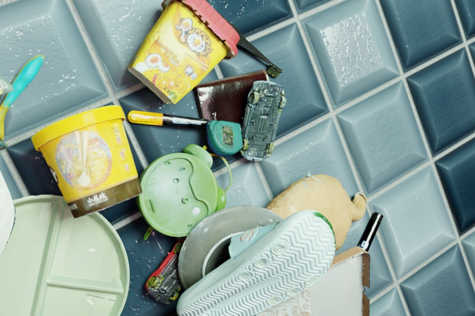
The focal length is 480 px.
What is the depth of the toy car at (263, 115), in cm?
71.6
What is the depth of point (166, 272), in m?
0.679
